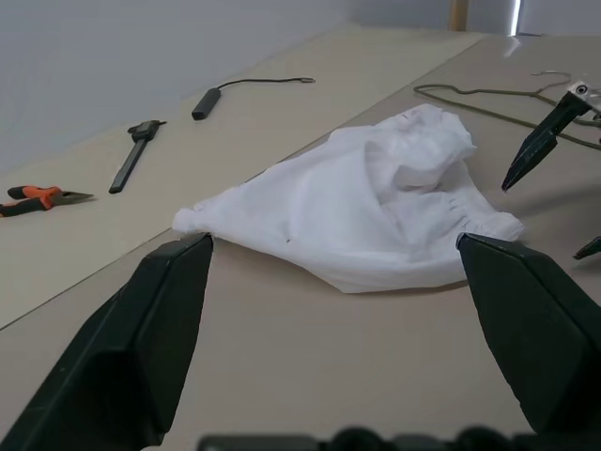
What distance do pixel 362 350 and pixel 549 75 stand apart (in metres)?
0.532

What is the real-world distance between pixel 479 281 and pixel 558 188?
0.314 meters

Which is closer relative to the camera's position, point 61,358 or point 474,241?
point 61,358

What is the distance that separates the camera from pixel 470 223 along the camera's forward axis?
315 mm

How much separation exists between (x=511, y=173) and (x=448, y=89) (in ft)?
1.025

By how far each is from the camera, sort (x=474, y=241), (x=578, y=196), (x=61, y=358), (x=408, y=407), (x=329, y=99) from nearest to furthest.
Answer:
(x=61, y=358)
(x=474, y=241)
(x=408, y=407)
(x=578, y=196)
(x=329, y=99)

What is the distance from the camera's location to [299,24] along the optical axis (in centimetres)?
83.8

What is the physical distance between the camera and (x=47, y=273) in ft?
1.284

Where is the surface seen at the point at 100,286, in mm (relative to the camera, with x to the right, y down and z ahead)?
(-195, 57, 359)

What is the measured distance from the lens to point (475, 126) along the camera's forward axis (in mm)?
460

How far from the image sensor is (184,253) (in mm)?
83

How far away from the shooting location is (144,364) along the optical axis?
0.062m

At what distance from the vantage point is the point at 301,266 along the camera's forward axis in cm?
31.1

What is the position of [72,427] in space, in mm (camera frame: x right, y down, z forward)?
(-35, 31, 57)

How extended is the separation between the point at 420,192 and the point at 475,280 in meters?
0.268

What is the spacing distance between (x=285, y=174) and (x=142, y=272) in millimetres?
313

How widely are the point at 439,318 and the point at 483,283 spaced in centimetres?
17.9

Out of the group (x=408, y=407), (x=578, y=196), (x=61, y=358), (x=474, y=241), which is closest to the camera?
(x=61, y=358)

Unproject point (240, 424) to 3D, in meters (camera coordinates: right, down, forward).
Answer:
(-0.037, 0.123, 0.230)

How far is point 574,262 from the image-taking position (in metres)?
0.269

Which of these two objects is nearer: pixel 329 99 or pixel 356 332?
pixel 356 332

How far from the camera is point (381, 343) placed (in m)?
0.251
